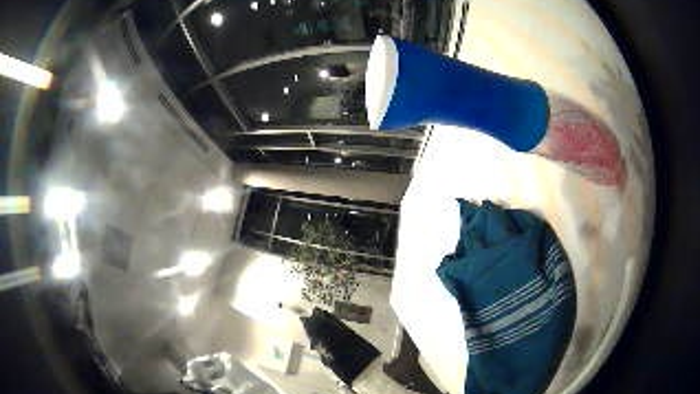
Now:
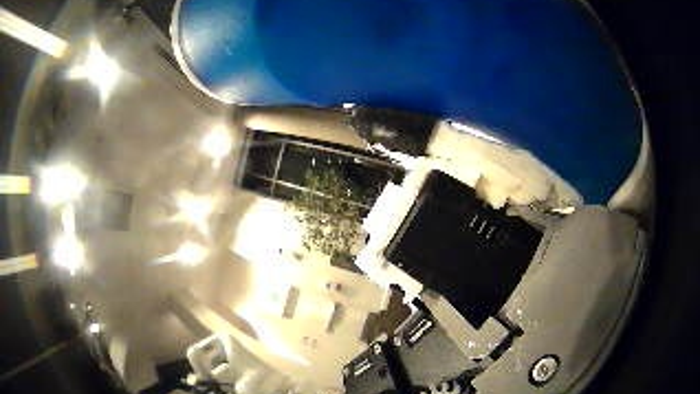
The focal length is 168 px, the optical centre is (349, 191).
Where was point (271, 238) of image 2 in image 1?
[271, 289]
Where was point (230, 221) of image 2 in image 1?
[229, 277]
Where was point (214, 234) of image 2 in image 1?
[214, 286]
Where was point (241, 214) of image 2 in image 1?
[240, 270]
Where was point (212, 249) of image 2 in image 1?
[212, 301]
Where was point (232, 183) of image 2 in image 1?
[231, 238]
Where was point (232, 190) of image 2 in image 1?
[231, 244]
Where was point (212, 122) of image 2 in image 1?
[212, 176]
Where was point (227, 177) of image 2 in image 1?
[226, 231]
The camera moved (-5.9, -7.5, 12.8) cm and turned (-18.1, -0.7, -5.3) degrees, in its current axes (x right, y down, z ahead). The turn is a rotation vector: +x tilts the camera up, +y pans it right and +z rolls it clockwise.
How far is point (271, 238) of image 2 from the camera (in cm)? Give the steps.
Same point in image 1: (271, 289)
Lens distortion: too large to triangulate
Depth: about 344.1 cm
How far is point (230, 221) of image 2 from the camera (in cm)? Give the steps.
Same point in image 1: (229, 277)
Lens distortion: too large to triangulate
Depth: about 356.7 cm
